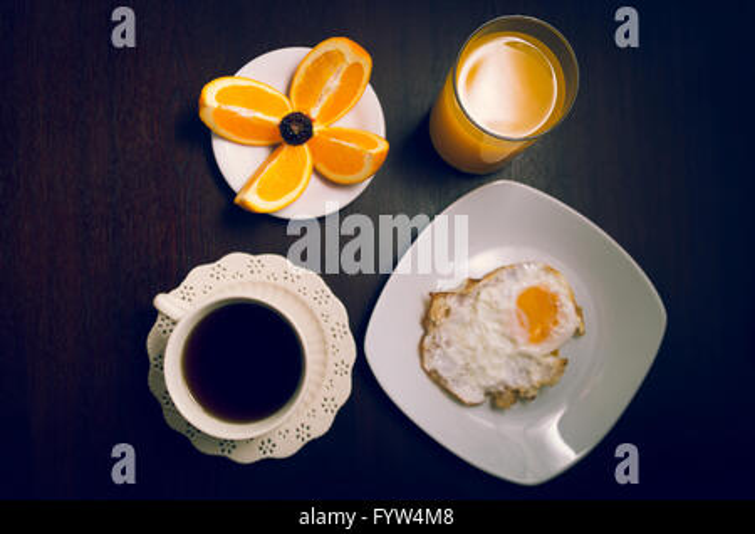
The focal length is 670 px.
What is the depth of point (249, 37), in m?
0.51
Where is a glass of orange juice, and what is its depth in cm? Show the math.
Position in the image: (504, 93)
Edges: (447, 162), (556, 31)
Size in pixels = √((556 - 447)² + (162 - 31)²) = 170 px
True size ≈ 12.1 cm
Distance from the camera = focal length · true size / size in pixels = 670 · 12.1 / 170 = 47.7 cm
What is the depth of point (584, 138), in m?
0.53
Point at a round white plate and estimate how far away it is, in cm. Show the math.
Position in the image: (255, 155)
Edges: (262, 54), (326, 214)
Size in pixels = √((326 - 262)² + (214 - 54)²) = 172 px
True size ≈ 12.5 cm
Distance from the camera = focal length · true size / size in pixels = 670 · 12.5 / 172 = 48.7 cm
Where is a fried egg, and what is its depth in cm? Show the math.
Position in the image: (500, 335)
Edges: (428, 373), (572, 296)
Size in pixels = √((572 - 428)² + (373 - 296)²) = 163 px
True size ≈ 12.0 cm
Distance from the camera = focal length · true size / size in pixels = 670 · 12.0 / 163 = 49.3 cm
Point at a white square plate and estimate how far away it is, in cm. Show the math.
Position in the image: (589, 356)
Edges: (465, 457), (586, 219)
Size in pixels = √((586 - 465)² + (457 - 219)²) = 267 px
True size ≈ 20.1 cm
Distance from the camera = focal length · true size / size in pixels = 670 · 20.1 / 267 = 50.4 cm
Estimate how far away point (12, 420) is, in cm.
50.0
